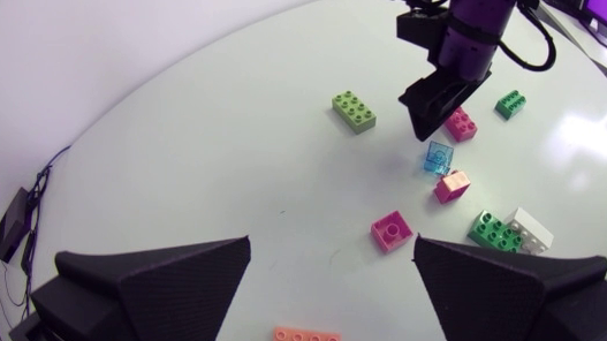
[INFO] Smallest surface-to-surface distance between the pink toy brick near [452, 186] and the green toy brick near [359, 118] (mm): 116 millimetres
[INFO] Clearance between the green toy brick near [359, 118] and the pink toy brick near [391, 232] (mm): 122 millimetres
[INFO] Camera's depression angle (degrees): 57 degrees
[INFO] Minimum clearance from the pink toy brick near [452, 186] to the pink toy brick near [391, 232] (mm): 55 millimetres
